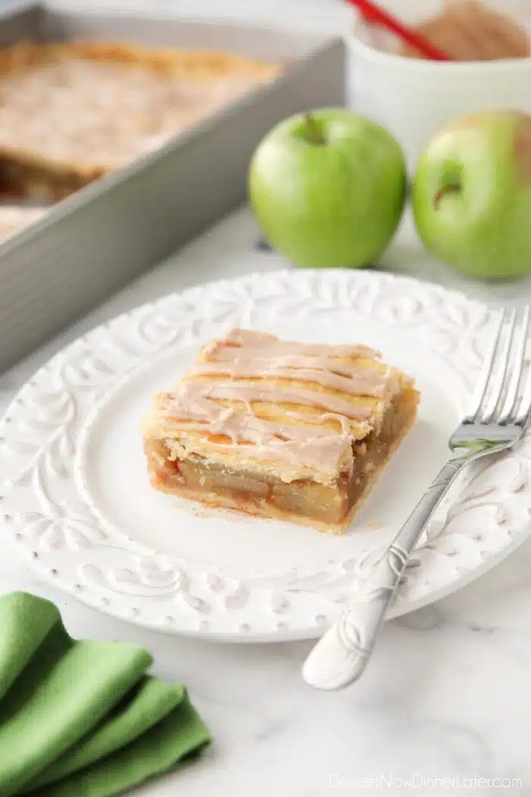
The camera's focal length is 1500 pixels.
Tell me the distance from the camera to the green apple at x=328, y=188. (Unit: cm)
Somewhere near 67.5 cm.

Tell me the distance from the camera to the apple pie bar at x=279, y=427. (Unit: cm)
Somewhere near 54.0 cm.

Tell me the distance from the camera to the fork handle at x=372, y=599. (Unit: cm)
Somewhere near 47.8 cm.

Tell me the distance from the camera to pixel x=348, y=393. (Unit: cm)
Somewhere near 56.0 cm.

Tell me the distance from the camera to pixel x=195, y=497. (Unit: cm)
Somewhere near 55.7 cm.

